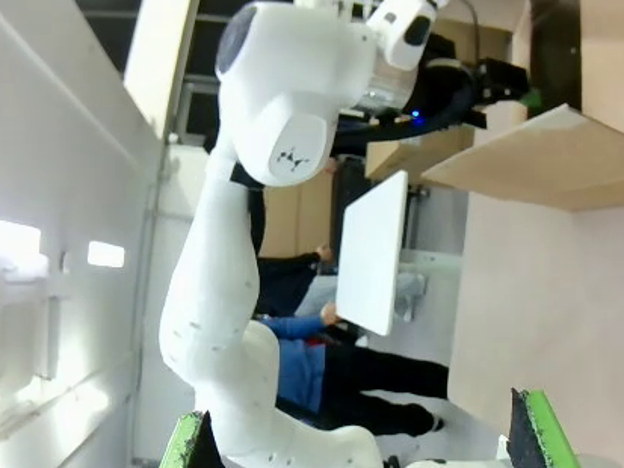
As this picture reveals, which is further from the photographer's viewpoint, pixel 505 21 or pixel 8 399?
pixel 8 399

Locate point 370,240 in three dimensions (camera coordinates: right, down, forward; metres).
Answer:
(0.237, 0.026, 2.217)

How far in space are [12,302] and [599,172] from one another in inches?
111.11

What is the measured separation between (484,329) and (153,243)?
190.26 inches

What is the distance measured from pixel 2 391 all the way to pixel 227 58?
2624 mm

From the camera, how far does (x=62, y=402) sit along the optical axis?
10.525 ft

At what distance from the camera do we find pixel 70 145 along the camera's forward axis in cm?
324.8

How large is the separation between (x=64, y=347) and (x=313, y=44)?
3.381m

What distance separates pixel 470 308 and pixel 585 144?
67.1cm

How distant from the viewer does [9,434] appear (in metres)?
2.425

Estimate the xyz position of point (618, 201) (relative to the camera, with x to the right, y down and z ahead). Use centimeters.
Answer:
(35.9, -4.5, 57.9)

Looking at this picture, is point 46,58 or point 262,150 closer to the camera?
point 262,150

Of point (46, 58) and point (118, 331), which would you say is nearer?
point (46, 58)

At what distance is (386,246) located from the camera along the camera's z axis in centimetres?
197.9

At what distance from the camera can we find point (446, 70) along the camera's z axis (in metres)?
0.535

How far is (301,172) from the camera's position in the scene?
0.533 meters

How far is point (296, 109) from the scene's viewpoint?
0.498m

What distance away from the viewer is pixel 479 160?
1.816 feet

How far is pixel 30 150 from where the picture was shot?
2706 millimetres

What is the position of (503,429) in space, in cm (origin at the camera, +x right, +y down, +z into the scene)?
(31.0, 31.3, 81.3)

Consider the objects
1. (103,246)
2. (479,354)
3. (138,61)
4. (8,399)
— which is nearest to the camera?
(479,354)

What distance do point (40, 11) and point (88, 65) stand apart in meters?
0.828

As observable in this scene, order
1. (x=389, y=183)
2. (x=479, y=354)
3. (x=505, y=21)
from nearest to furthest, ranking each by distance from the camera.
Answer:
1. (x=505, y=21)
2. (x=479, y=354)
3. (x=389, y=183)
